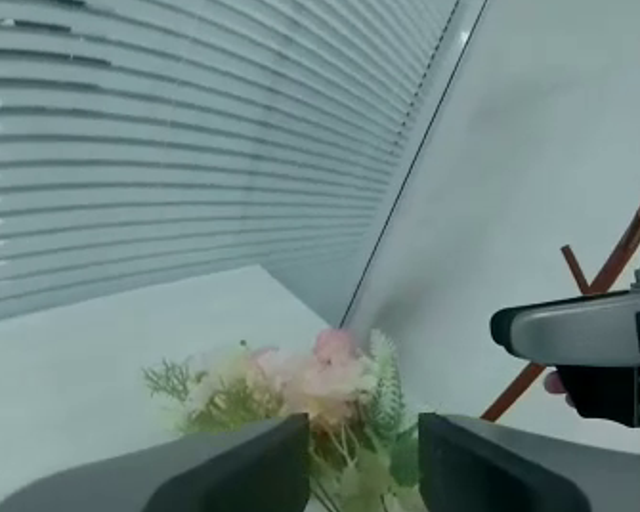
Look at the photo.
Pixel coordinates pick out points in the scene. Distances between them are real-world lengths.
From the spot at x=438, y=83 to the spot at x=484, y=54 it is 13.1 cm.
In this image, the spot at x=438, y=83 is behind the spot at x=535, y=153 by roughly 7.7 cm.
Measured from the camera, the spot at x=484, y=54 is 52.9 cm away.
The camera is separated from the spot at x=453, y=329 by 67.2 cm.
